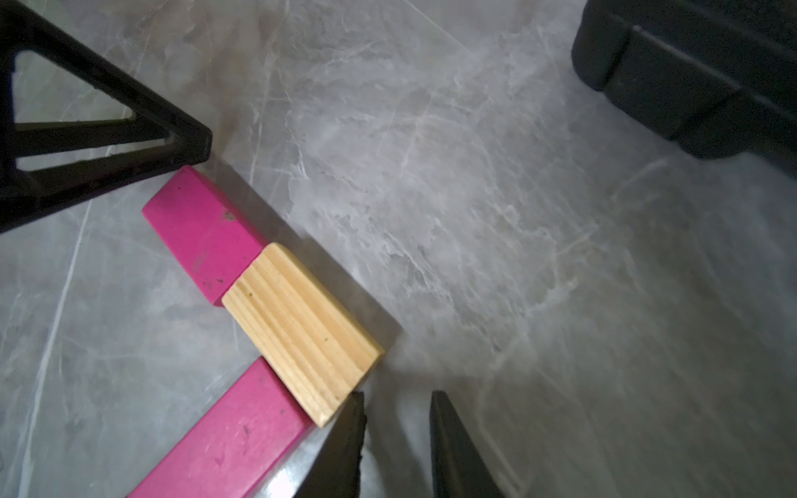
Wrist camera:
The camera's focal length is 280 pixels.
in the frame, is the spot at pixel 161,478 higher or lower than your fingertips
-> lower
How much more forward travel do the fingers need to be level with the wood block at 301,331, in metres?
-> 0.014 metres
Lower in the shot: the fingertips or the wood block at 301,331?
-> the fingertips
